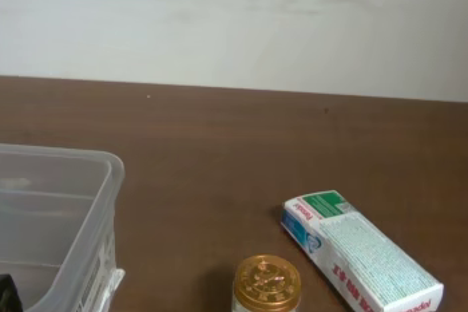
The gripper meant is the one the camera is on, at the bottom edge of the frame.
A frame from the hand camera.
left or right for the small gold-lidded jar right
How far ahead, along the approach direction, is the small gold-lidded jar from the gripper fingers? I need it in m. Digits only. 0.120
